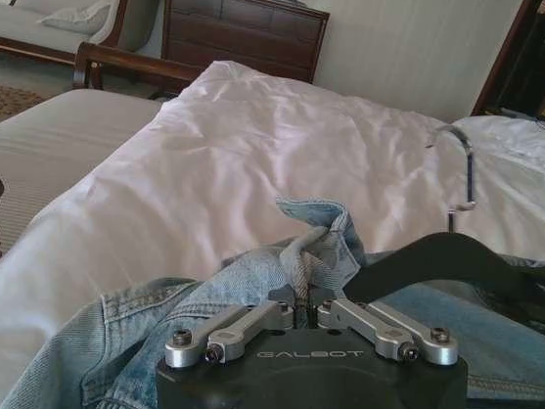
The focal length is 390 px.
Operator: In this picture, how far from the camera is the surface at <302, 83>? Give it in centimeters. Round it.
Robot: Approximately 147 cm.
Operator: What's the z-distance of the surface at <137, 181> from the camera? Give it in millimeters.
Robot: Approximately 496 mm.
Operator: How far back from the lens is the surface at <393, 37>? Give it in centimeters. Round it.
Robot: Approximately 322 cm.
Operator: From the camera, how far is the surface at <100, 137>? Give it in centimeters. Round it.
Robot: Approximately 108 cm.
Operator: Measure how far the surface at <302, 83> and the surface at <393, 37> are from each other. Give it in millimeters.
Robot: Approximately 2190 mm.
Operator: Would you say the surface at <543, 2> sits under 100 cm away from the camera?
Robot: Nope.
